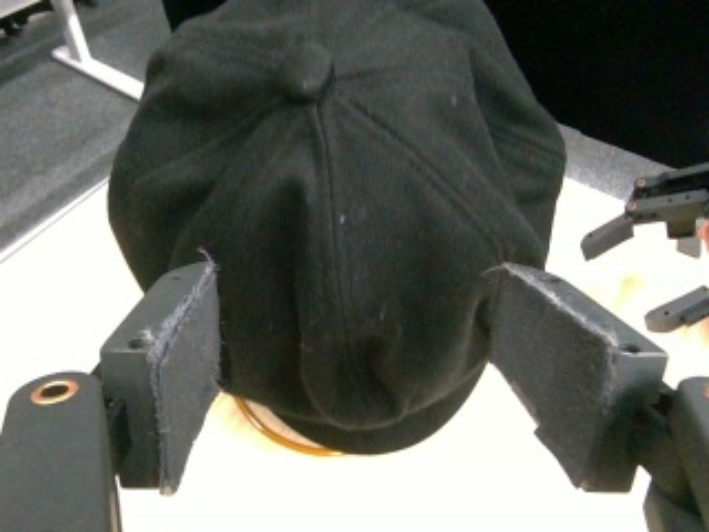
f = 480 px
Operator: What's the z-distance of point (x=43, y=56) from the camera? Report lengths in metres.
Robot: ~1.632m.
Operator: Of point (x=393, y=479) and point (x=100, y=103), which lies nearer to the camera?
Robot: Point (x=393, y=479).
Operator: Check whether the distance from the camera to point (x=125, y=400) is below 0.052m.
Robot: Nope.
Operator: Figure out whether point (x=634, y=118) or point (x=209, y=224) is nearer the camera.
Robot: Point (x=209, y=224).
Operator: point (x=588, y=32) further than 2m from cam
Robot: Nope.
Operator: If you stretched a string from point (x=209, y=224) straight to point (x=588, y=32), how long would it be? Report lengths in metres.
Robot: ~1.298m.
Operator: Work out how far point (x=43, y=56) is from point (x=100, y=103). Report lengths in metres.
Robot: ~0.377m.
